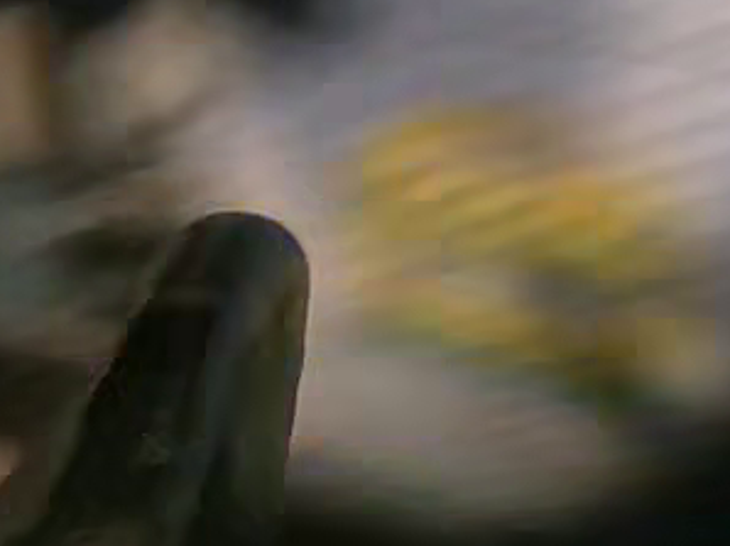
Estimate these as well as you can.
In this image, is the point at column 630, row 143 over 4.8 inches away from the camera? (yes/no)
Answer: yes
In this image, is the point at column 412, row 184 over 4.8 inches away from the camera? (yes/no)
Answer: yes
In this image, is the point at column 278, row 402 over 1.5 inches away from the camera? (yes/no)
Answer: yes
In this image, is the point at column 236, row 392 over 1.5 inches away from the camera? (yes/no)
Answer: yes
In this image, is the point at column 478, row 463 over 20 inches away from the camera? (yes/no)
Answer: no
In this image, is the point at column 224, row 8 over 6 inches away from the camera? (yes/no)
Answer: yes
